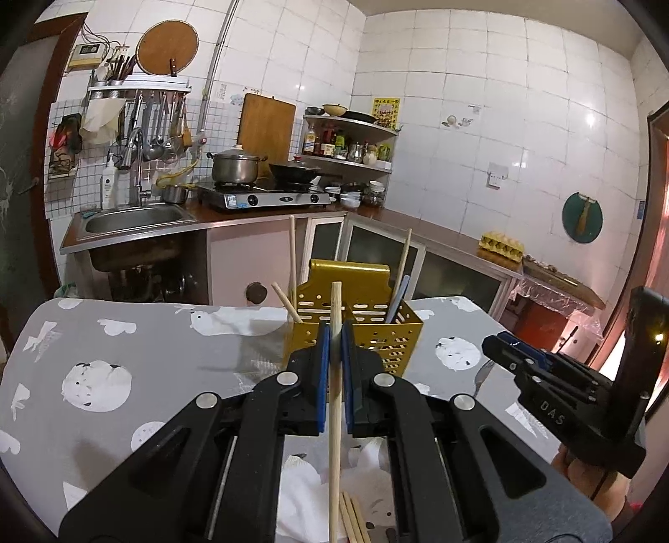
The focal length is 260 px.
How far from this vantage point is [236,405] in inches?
2.61

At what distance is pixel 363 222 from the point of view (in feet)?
5.05

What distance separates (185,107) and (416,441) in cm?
156.1

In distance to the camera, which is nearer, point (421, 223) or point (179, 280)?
point (179, 280)

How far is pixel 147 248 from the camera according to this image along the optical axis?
81.2cm

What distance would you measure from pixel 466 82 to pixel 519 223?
111.1cm

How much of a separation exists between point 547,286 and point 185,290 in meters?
1.92

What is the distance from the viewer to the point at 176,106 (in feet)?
3.23

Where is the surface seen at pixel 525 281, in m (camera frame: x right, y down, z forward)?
(0.986, 0.079, 1.070)

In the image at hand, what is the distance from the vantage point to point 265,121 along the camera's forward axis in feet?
4.86

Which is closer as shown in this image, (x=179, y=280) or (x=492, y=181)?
(x=179, y=280)

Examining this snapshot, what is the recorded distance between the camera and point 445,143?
5.312 ft

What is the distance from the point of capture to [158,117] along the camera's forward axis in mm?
932

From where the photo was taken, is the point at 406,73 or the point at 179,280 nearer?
the point at 179,280

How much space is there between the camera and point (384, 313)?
0.35 metres

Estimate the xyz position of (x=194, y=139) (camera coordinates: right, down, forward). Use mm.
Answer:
(-770, -699, 1149)

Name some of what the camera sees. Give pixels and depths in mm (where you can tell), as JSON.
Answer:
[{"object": "yellow perforated utensil caddy", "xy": [376, 330], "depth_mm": 270}, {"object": "grey patterned worktop", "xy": [125, 334], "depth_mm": 300}, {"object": "single wooden chopstick", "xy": [334, 417]}]

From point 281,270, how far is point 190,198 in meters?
0.66
